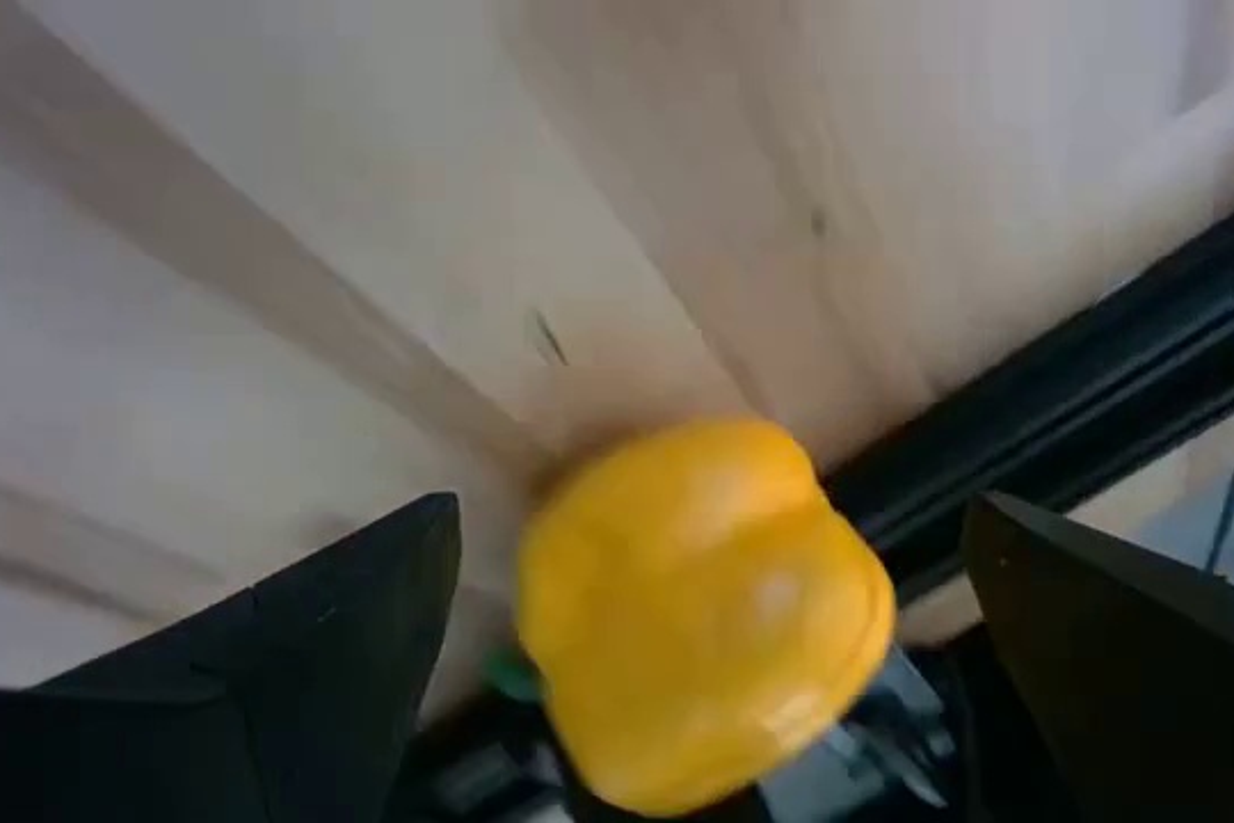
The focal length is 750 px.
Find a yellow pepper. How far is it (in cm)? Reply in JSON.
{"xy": [700, 606], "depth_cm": 14.8}
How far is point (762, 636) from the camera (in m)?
0.147
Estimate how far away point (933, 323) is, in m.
0.195
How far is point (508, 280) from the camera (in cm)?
14.4
